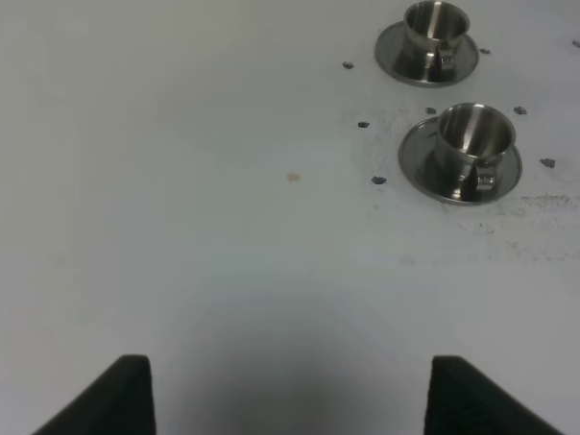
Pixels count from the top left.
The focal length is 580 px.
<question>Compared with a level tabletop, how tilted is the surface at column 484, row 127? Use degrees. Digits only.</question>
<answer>51</answer>
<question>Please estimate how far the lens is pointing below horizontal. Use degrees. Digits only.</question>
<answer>54</answer>
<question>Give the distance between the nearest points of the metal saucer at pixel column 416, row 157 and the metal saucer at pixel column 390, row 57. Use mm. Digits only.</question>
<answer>50</answer>
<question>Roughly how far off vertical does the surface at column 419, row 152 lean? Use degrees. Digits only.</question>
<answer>64</answer>
